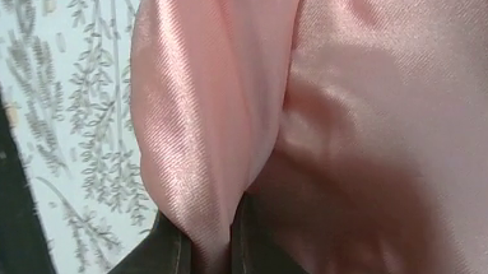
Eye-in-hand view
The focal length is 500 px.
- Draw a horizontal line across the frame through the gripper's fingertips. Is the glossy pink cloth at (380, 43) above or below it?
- In the frame, the glossy pink cloth at (380, 43) is above the gripper's fingertips.
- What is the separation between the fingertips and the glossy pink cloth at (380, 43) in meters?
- Looks like 0.066 m.
